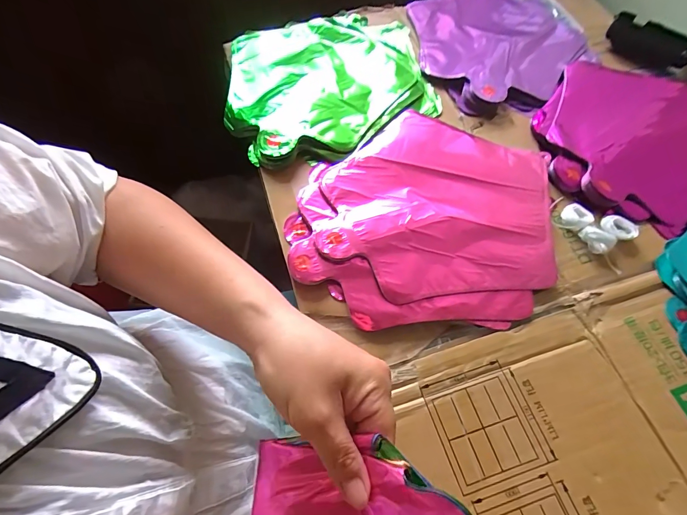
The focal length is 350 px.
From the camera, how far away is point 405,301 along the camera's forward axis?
322 millimetres

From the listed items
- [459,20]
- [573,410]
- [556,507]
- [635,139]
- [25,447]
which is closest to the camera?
[25,447]

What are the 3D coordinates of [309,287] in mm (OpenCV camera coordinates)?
(-33, 30, 332)

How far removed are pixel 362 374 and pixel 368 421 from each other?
27 mm

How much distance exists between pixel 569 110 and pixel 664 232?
0.18 metres

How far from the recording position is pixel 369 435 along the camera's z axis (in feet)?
0.66

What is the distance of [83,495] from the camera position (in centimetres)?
16.3

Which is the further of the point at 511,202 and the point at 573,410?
the point at 511,202

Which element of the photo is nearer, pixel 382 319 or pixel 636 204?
pixel 382 319

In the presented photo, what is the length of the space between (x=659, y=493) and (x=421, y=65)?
1.642 feet

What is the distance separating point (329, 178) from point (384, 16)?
1.138 feet

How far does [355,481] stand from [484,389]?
156 mm

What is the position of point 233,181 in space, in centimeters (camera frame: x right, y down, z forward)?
(-35.4, -24.0, 111.2)

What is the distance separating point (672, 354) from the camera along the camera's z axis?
32.2 centimetres

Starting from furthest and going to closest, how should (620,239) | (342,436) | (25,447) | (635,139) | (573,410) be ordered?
(635,139)
(620,239)
(573,410)
(342,436)
(25,447)

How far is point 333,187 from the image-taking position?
372 mm

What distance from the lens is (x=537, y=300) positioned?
33.9 cm

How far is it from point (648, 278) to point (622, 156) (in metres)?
0.15

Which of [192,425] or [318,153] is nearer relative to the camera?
[192,425]

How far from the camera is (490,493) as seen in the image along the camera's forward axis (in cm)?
26.6

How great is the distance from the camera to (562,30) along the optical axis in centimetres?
54.5

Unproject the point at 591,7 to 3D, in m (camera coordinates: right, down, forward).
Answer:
(0.407, -0.410, 0.608)

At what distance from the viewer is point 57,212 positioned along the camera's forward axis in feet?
0.71
